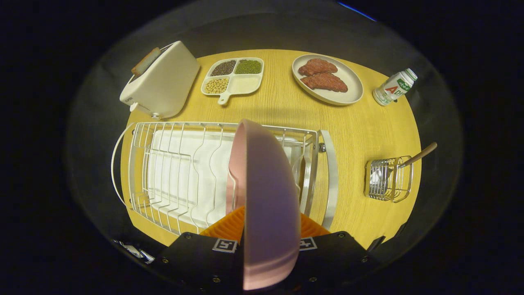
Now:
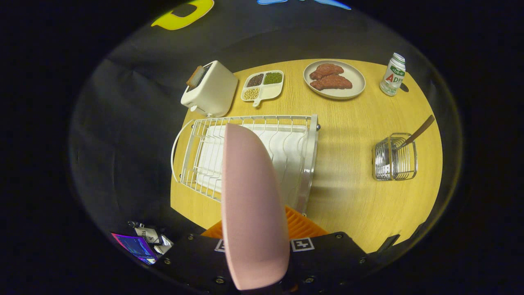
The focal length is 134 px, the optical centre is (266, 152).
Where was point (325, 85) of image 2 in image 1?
[319, 84]
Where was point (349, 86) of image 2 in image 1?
[345, 89]
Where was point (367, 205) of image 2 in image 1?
[358, 220]
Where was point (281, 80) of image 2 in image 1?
[261, 70]
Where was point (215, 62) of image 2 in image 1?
[177, 43]
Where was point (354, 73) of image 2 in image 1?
[349, 76]
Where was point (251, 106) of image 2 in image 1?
[214, 103]
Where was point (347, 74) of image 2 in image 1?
[342, 75]
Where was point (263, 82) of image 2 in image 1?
[235, 70]
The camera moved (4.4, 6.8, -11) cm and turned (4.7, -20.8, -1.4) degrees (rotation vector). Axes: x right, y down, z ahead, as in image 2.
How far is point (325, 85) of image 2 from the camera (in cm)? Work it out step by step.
Match in image 1: (319, 84)
Lens distortion: too large to triangulate
Depth by eye: about 33.0 cm
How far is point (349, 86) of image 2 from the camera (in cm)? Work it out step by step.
Match in image 1: (345, 89)
Lens distortion: too large to triangulate
Depth by eye: about 30.1 cm
